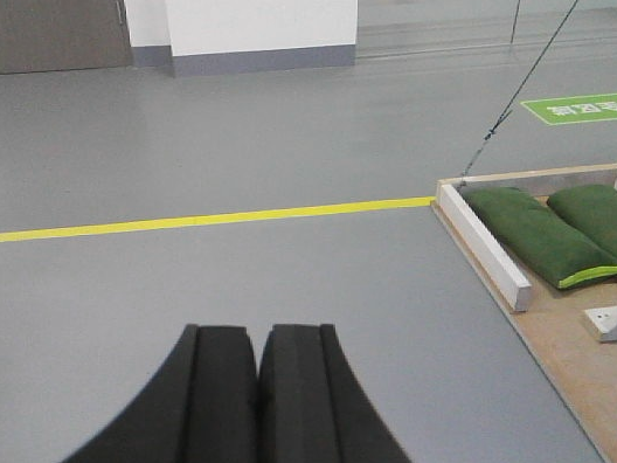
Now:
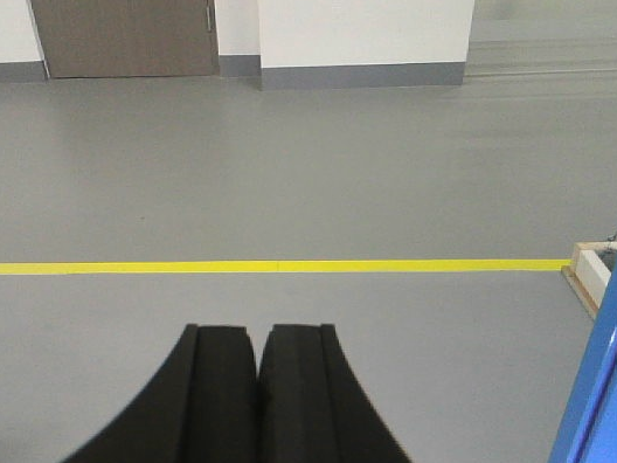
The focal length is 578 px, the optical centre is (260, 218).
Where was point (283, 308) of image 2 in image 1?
[200, 252]
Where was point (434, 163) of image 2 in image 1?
[330, 129]
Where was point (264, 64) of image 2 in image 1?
[175, 53]
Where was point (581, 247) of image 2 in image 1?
[441, 182]
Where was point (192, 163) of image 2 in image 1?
[111, 143]
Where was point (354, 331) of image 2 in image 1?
[261, 263]
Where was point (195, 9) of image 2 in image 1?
[106, 4]
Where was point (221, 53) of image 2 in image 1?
[134, 45]
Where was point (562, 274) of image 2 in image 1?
[430, 207]
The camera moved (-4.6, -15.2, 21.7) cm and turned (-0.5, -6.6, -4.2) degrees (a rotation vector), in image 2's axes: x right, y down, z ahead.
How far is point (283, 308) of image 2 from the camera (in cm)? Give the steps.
Same point in image 1: (200, 252)
Lens distortion: small
With the camera's turn undone = (200, 252) rotated by (0.5, 6.6, 4.2) degrees = (265, 245)
Disparity in y = 245 - 308 = -63 px
Pixels from centre = 245 - 218 = 27 px
Depth = (focal length * move down - pixels from centre * move ahead) / disparity = (578 * (-15.2) - 27 * 21.7) / (-63) = (-8785.6 - 585.9) / (-63) = -9371.5 / (-63) = 148.8 cm
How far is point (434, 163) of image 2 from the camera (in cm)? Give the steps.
Same point in image 1: (330, 129)
Lens distortion: small
With the camera's turn undone = (330, 129) rotated by (0.5, 6.6, 4.2) degrees = (406, 130)
Disparity in y = 130 - 163 = -33 px
Pixels from centre = 130 - 218 = -88 px
Depth = (focal length * move down - pixels from centre * move ahead) / disparity = (578 * (-15.2) - (-88) * 21.7) / (-33) = (-8785.6 - (-1909.6)) / (-33) = -6876 / (-33) = 208.4 cm
